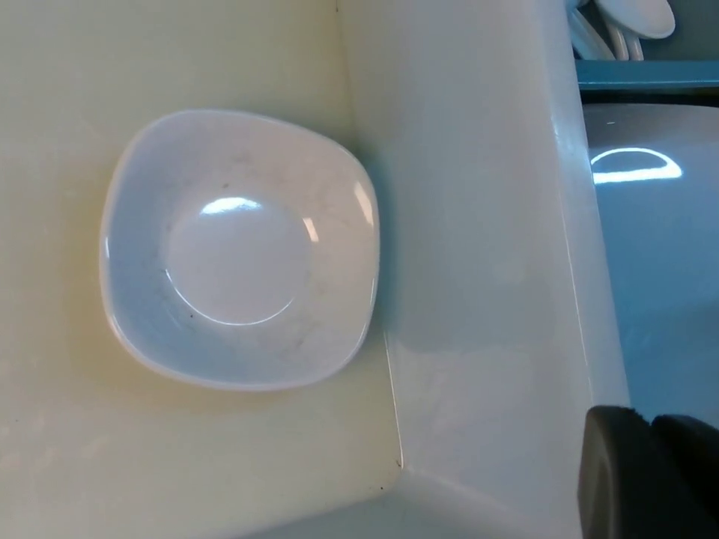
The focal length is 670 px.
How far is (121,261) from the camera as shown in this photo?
11.84 inches

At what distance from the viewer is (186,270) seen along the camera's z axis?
323 millimetres

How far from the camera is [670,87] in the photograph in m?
0.372

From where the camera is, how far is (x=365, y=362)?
36.4 centimetres

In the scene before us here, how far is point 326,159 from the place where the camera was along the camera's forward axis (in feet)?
1.131

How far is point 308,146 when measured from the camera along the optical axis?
344 millimetres

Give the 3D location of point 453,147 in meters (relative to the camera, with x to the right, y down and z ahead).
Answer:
(0.040, -0.052, 0.286)

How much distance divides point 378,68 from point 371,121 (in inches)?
1.10

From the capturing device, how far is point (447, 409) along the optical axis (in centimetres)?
32.0

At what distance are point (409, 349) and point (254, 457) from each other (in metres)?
0.093

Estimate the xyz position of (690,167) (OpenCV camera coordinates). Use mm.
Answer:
(241, -75, 484)

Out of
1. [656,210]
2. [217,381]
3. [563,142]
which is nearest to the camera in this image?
[563,142]

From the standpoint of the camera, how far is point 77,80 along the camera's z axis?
32.0 centimetres

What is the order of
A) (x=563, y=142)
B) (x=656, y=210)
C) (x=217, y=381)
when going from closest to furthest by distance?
(x=563, y=142) < (x=217, y=381) < (x=656, y=210)

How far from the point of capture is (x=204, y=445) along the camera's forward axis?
0.328 m

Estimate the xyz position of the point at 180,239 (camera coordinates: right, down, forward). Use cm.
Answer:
(-8.4, -1.4, 32.5)

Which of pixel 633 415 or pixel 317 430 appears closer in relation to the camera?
pixel 633 415

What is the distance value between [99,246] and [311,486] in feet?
0.512

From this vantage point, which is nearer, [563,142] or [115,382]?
[563,142]

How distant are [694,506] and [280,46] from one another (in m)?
0.323

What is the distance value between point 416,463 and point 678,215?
0.271m

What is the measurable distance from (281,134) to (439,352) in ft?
0.436

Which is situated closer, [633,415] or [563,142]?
[633,415]
